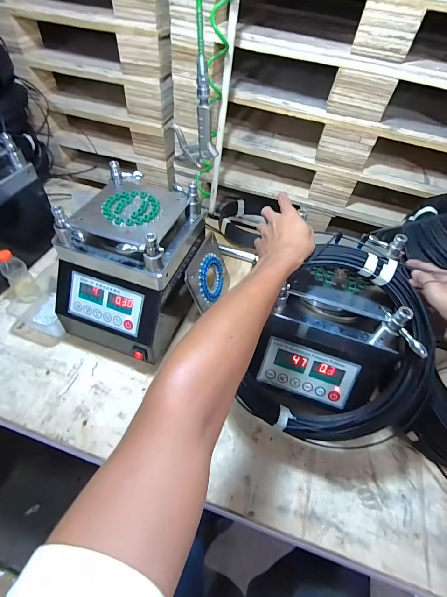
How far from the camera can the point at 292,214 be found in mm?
460

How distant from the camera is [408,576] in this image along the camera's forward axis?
471 millimetres

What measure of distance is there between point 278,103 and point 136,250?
2.025ft

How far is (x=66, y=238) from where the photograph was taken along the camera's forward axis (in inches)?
21.34

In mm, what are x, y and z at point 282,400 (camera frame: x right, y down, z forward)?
(108, 184, 548)

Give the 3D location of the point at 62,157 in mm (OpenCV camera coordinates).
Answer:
(-637, -557, 1195)

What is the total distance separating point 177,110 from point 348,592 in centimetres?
121.7

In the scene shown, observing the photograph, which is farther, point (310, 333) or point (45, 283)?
point (45, 283)

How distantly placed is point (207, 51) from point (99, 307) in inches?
27.52

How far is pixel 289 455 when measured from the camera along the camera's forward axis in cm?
56.9

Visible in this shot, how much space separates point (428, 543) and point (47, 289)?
3.084ft

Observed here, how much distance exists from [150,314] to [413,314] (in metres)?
0.428

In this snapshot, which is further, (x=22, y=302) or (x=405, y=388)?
(x=22, y=302)

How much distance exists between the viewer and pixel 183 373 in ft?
0.739

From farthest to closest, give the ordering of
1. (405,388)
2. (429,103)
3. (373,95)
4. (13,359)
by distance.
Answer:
(429,103)
(373,95)
(13,359)
(405,388)

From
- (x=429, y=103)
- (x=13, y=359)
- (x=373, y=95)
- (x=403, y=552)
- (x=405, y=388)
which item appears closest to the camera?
(x=405, y=388)

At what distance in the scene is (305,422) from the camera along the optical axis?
490 millimetres

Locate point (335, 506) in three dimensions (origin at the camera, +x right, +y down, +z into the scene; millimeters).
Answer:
(195, 361, 525)

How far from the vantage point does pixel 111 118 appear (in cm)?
102.1

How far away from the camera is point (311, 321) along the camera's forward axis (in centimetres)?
48.0

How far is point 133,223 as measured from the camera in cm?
54.3

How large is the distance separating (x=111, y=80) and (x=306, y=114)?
593mm

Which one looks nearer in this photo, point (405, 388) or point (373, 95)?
point (405, 388)
